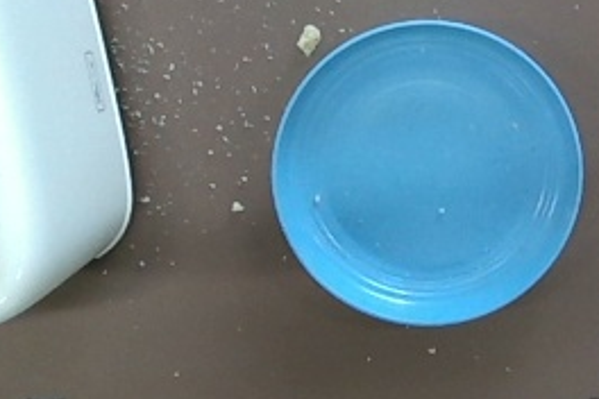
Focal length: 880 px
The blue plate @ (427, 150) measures 20 centimetres across.
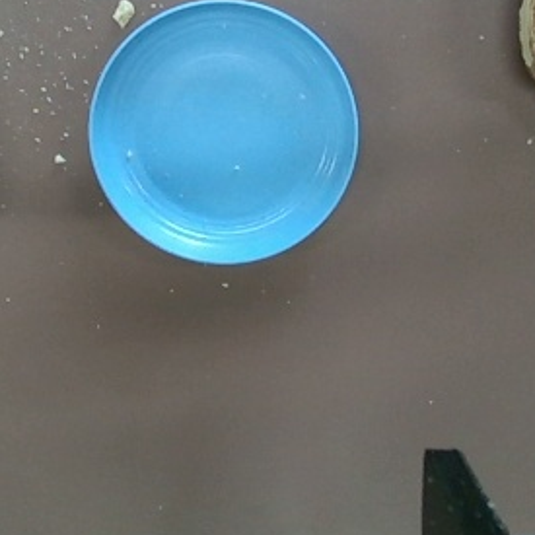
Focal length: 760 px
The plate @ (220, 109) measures 20 centimetres across.
